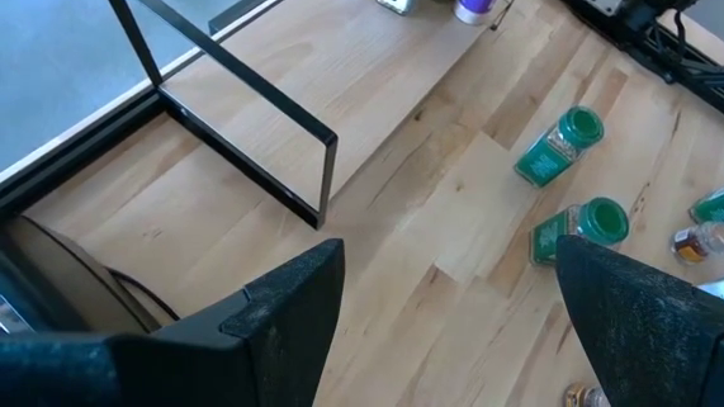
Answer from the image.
- How far is the shelf board located at (368,90) from where the picture was taken in mm? Leave out the unit.
= 444
- Is the tool tip left of the shelf board located at (368,90)?
= Nope
